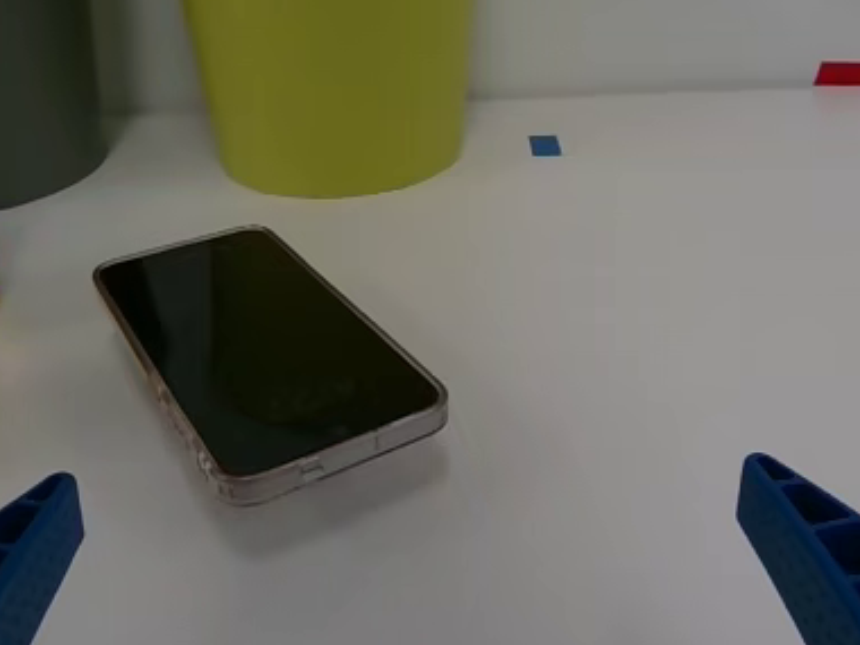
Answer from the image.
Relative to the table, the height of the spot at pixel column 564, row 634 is 0 millimetres.
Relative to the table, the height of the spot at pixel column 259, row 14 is 109 millimetres.
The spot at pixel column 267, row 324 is 38 millimetres above the table.
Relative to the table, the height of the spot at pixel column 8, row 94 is 67 millimetres.
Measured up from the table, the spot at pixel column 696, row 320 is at 0 millimetres.
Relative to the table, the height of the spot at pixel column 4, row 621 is 118 millimetres.
